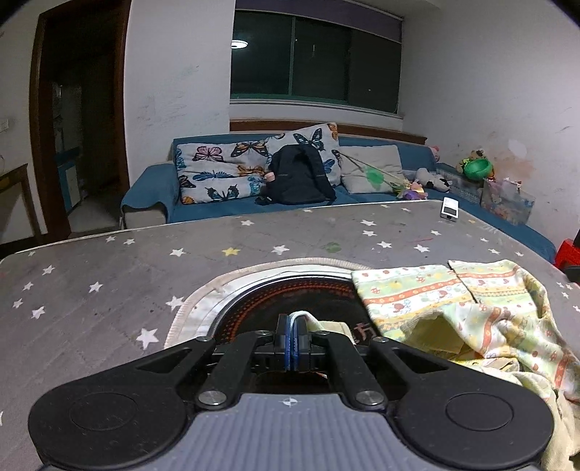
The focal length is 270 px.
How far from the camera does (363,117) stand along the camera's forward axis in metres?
2.51

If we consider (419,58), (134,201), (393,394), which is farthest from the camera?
(419,58)

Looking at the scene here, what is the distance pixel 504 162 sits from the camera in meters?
1.62

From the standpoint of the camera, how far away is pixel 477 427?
0.04 metres

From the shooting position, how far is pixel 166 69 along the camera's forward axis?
4.545 feet

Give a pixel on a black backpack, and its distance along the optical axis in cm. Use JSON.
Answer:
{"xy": [299, 175], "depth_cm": 148.1}

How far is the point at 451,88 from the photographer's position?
1925mm

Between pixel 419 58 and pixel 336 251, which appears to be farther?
pixel 419 58

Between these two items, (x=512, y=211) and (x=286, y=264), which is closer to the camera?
(x=286, y=264)

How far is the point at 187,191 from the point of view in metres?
1.48

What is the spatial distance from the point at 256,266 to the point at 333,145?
1.70 metres

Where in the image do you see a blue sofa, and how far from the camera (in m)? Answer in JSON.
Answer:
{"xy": [152, 188], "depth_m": 1.121}

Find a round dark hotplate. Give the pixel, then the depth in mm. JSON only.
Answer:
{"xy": [290, 301], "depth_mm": 312}

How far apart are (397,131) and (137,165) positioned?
239.4 cm

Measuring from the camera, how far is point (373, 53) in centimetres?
232.1

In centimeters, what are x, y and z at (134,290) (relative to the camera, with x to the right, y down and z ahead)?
(-20.0, 4.6, 29.7)

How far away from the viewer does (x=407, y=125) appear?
266.9 centimetres

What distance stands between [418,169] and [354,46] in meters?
1.59

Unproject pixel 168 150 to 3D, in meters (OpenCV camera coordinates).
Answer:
(-0.896, -0.748, 1.690)

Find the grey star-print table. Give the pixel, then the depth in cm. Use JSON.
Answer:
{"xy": [108, 275], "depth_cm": 32.0}

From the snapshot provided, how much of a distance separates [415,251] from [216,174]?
141.4 centimetres
